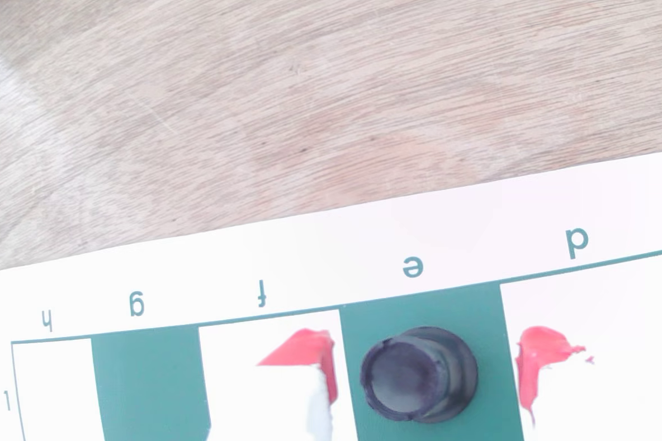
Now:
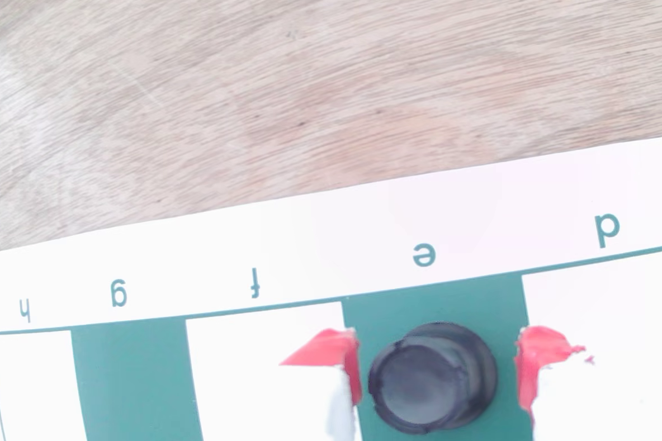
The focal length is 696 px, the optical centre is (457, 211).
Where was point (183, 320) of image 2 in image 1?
[195, 328]
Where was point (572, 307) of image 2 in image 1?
[546, 311]
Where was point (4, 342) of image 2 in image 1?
[26, 350]
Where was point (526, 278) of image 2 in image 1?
[504, 287]
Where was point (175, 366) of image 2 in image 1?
[189, 369]
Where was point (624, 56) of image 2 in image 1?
[593, 84]
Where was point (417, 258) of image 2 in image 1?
[407, 270]
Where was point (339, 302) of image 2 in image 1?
[336, 309]
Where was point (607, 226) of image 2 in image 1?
[577, 239]
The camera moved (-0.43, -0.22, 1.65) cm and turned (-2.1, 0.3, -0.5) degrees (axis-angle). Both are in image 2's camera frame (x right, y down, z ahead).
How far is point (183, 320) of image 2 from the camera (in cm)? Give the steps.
Same point in image 1: (195, 328)
Lens distortion: too large to triangulate
Depth by eye ≈ 14.3 cm
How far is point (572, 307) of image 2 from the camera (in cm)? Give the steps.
Same point in image 1: (546, 311)
Lens distortion: small
Without the rotation = (546, 311) rotated by (2.1, -0.3, 0.5) degrees = (541, 286)
Shift in x = 541 - 572 = -31 px
Pixels from centre = 541 - 457 = 84 px
Depth = (focal length × move right - pixels from centre × move ahead) / shift = (696 × (-0.43) - 84 × 1.65) / (-31) = (-299.28 - 138.6) / (-31) = -437.88 / (-31) = 14.1 cm
